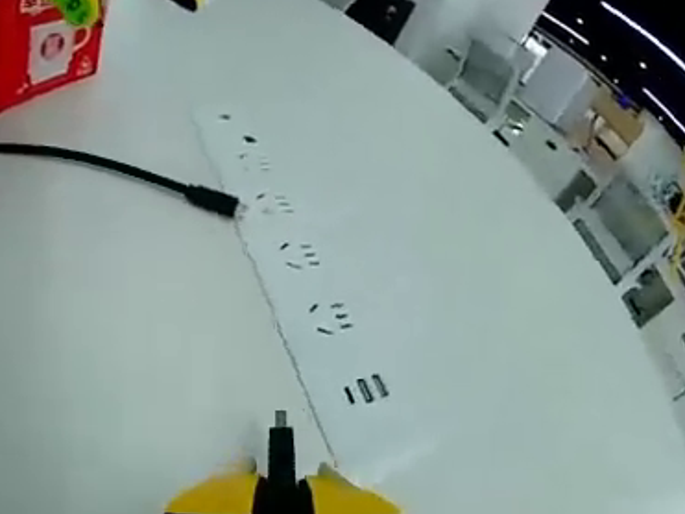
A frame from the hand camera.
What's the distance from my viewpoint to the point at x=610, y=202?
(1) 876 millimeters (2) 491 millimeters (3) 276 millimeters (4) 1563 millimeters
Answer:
(4)
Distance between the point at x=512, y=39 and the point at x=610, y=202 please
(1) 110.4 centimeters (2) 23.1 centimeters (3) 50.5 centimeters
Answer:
(1)
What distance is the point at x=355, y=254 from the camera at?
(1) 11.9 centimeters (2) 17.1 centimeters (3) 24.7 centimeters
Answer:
(3)
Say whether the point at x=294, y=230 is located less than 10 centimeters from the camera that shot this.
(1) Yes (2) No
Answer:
(2)
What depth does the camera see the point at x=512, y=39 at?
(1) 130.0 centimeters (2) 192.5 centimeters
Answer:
(2)
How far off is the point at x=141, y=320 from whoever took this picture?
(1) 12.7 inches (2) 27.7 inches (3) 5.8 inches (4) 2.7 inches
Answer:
(3)
